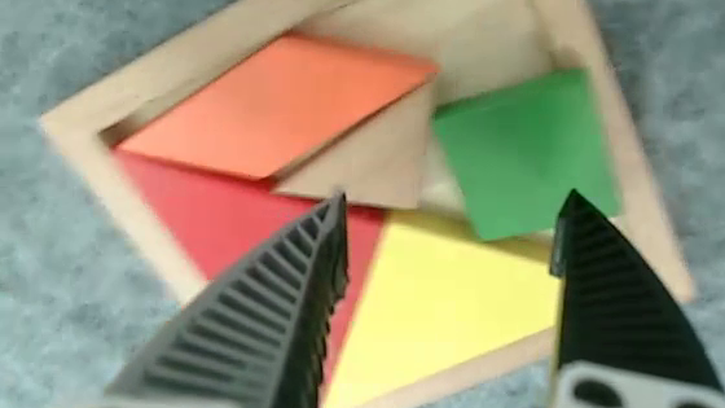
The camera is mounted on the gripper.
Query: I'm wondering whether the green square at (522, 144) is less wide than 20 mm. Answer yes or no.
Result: no
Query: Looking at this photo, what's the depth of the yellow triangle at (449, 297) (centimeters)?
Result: 15.2 cm
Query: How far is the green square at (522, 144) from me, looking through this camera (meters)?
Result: 0.129 m
